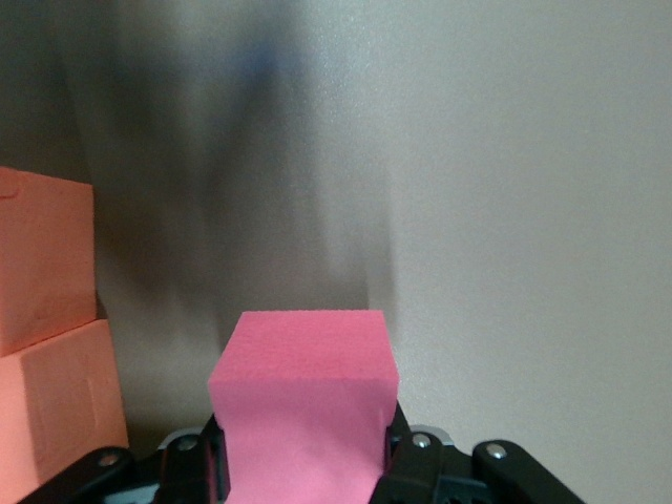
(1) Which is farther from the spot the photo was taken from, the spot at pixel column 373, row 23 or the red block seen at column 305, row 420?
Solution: The spot at pixel column 373, row 23
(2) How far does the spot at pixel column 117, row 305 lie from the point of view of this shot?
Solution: 0.188 m
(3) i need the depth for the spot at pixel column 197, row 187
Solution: 0.188 m
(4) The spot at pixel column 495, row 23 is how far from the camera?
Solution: 0.192 m
